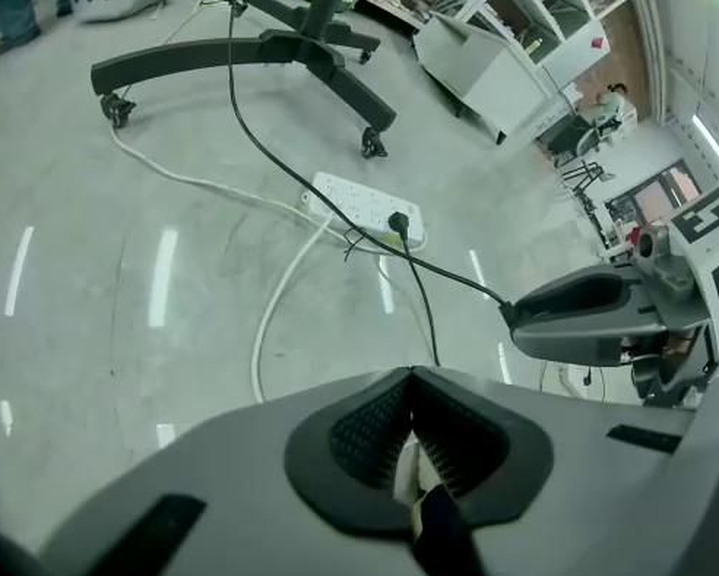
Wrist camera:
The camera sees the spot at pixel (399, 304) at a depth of 37.6cm.
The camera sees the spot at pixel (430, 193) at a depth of 51.3cm.
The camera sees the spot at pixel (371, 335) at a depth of 34.0cm.
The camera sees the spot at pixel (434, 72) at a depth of 87.0cm.
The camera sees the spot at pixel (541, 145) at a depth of 227.8cm.
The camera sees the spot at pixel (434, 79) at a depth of 95.8cm.
